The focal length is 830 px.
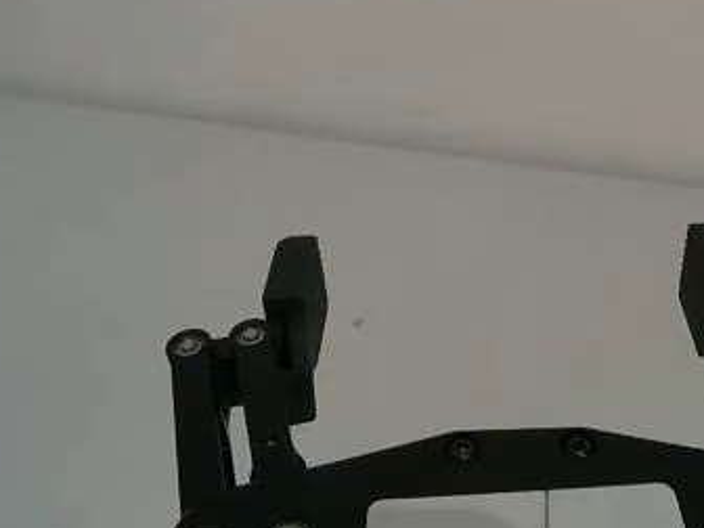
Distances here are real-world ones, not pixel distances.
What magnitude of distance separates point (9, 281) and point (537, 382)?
9.34 inches

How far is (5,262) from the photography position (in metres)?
0.40

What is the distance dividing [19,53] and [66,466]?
1.044 ft

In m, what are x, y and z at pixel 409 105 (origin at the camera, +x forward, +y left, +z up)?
(0.479, -0.034, 0.093)

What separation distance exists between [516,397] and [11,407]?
19.2 cm

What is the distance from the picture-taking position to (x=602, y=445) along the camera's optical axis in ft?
0.39

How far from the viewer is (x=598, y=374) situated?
1.093 feet

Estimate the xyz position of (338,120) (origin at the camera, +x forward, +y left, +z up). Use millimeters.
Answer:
(500, 8, 87)

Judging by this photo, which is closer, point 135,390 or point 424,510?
point 424,510

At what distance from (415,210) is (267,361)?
0.28m

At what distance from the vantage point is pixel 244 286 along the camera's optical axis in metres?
0.38

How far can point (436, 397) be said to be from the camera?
330mm

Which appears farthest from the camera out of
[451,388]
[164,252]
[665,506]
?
[164,252]

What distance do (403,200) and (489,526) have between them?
1.075ft

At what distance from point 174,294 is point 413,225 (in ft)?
0.39

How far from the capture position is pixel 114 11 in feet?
1.63

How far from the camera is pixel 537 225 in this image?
0.41m

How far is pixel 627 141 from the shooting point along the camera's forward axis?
0.45 m

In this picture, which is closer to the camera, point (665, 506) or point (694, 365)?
point (665, 506)

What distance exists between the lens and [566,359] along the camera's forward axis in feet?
1.11

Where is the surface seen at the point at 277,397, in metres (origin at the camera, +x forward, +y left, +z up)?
(0.143, 0.012, -0.022)

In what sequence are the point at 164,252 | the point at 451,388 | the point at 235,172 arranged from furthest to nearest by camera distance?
the point at 235,172 → the point at 164,252 → the point at 451,388

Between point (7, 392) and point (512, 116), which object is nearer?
point (7, 392)
